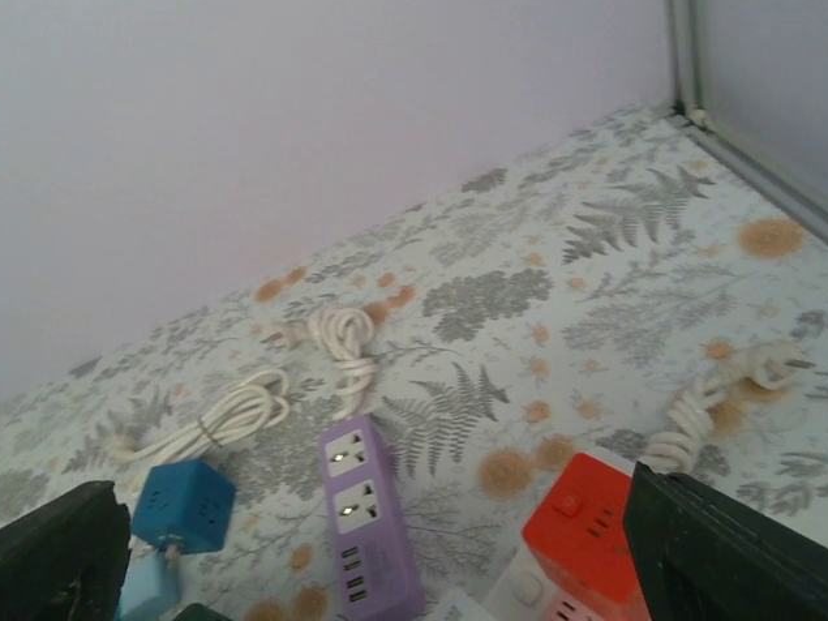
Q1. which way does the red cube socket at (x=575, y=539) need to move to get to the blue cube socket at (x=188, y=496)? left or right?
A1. left

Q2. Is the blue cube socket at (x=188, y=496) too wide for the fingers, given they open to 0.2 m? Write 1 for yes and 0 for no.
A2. 0

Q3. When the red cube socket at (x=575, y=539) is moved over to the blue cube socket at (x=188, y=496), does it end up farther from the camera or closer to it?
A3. farther

